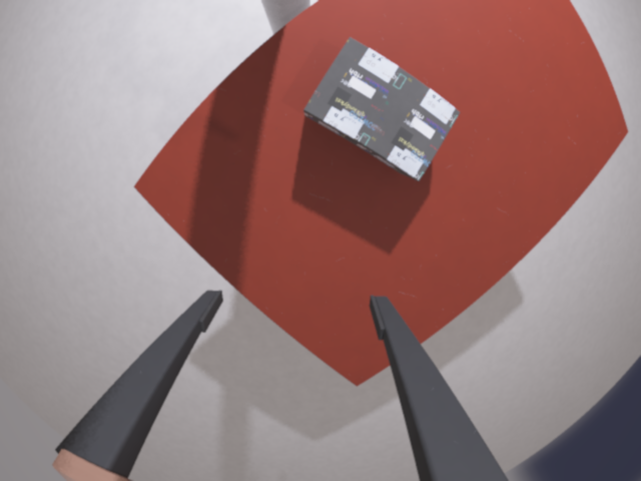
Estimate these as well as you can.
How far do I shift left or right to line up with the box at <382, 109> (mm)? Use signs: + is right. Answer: 82
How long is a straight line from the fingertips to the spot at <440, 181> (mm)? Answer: 371
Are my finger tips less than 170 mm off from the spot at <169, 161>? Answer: No.
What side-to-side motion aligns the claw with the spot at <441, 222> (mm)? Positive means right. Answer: 206
